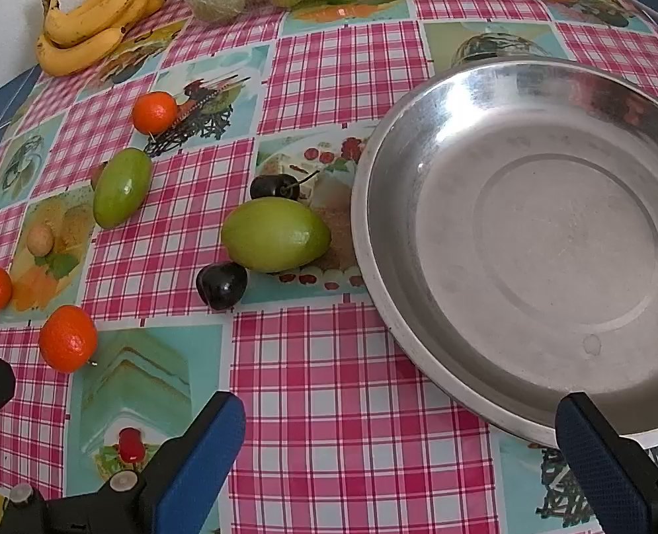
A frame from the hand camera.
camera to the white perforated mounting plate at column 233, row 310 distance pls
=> not found
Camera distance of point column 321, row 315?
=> 20.0 cm
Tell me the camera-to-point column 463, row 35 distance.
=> 27.9 cm
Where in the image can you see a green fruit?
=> column 276, row 234
